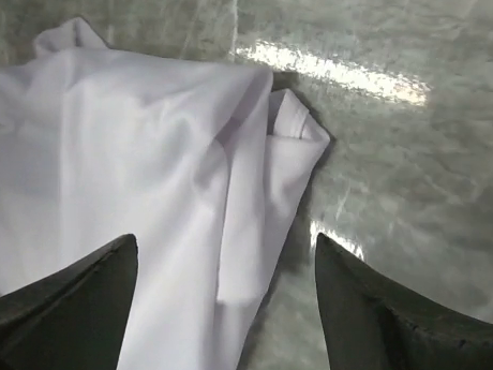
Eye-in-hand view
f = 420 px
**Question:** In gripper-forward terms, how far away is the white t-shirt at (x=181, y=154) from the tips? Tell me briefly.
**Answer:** Approximately 7.1 centimetres.

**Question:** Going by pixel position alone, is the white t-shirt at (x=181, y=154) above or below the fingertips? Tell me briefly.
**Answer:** In the picture, the white t-shirt at (x=181, y=154) is above the fingertips.

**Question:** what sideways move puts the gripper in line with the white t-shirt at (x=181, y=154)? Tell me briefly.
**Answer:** 2.5 centimetres left or so.

